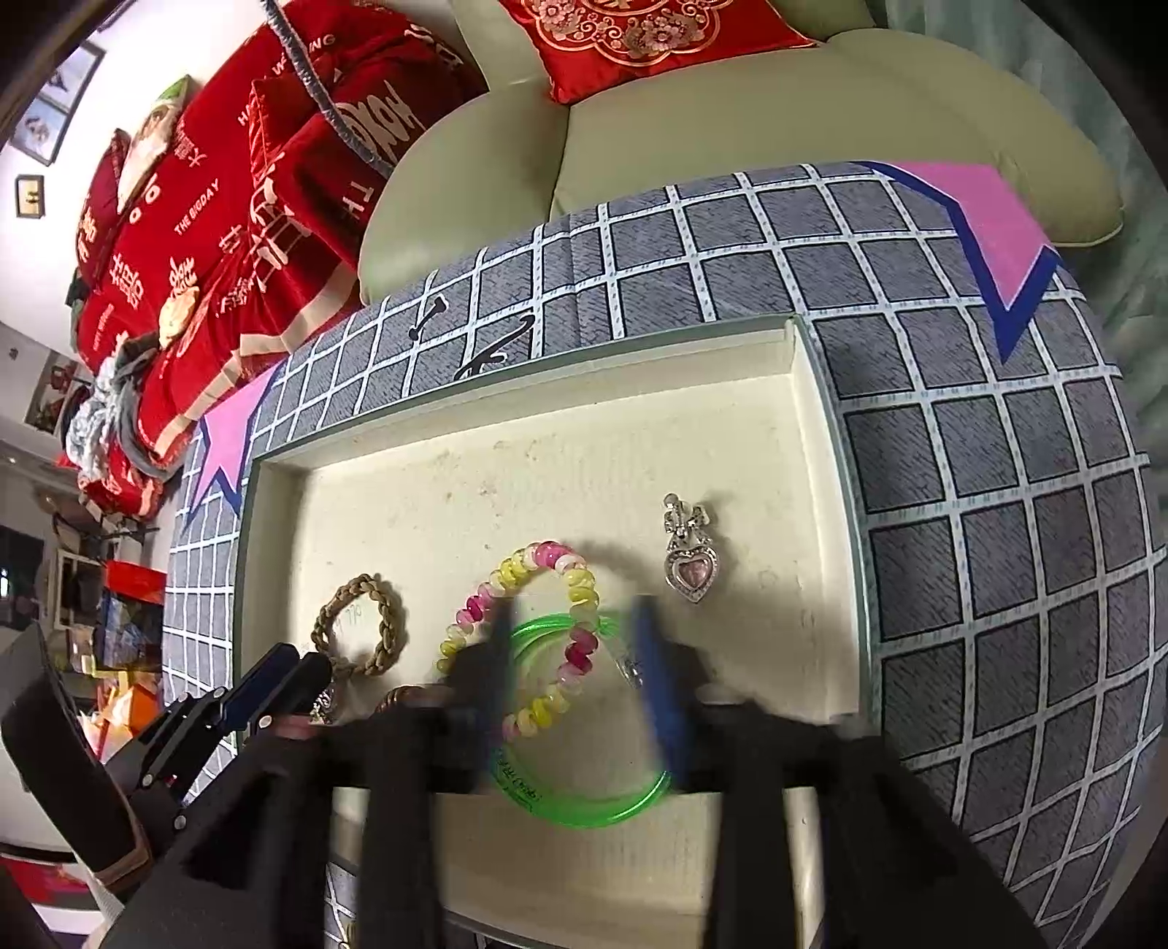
Question: how far away is the silver charm at column 691, row 561 from the camera in this shot
a: 1 inch
b: 6 inches
c: 3 inches
Answer: b

Question: How about the silver charm at column 691, row 561, does it exceed 1 inch across?
a: Yes
b: No
Answer: b

